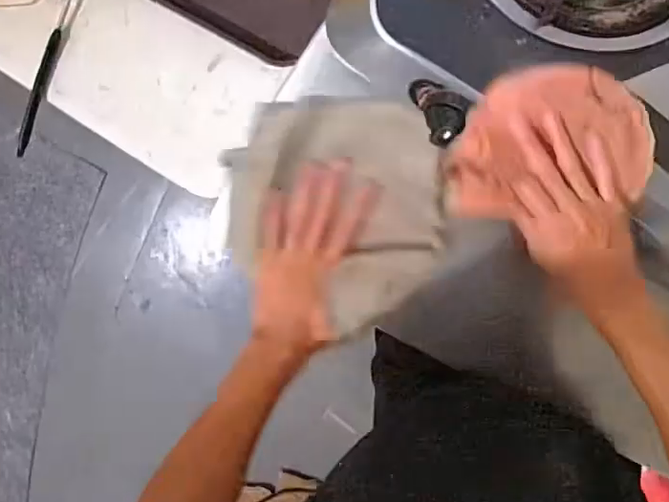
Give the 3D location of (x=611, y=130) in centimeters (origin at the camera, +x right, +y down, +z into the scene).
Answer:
(22.0, -10.4, 43.5)

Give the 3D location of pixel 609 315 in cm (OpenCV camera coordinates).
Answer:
(22.0, 5.1, 43.3)

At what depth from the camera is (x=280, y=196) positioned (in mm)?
545

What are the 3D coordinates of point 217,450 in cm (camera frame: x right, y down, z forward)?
(-10.5, 15.9, 46.5)

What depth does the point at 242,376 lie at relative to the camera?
50.5 centimetres

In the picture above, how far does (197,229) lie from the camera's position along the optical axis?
4.603 ft

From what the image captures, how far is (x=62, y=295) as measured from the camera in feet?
4.762

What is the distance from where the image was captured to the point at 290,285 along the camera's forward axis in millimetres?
548

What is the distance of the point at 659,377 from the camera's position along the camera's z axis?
0.396 meters

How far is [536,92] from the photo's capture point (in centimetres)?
43.9

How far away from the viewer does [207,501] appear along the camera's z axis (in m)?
0.448

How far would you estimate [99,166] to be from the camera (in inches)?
54.31
